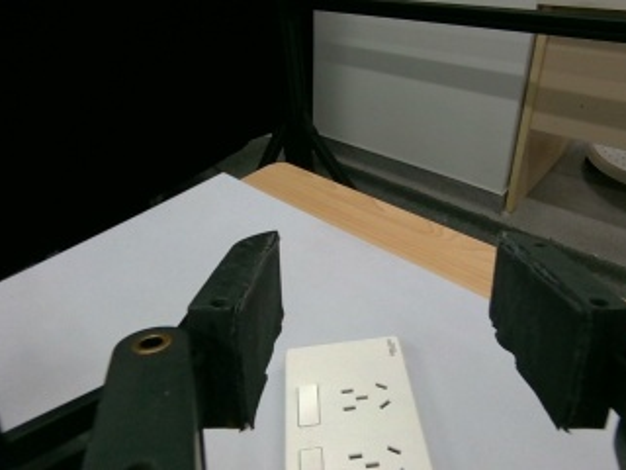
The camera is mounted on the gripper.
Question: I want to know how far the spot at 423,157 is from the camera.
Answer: 1643 millimetres

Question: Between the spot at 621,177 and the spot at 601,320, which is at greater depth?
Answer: the spot at 621,177

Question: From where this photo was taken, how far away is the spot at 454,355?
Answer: 324 millimetres

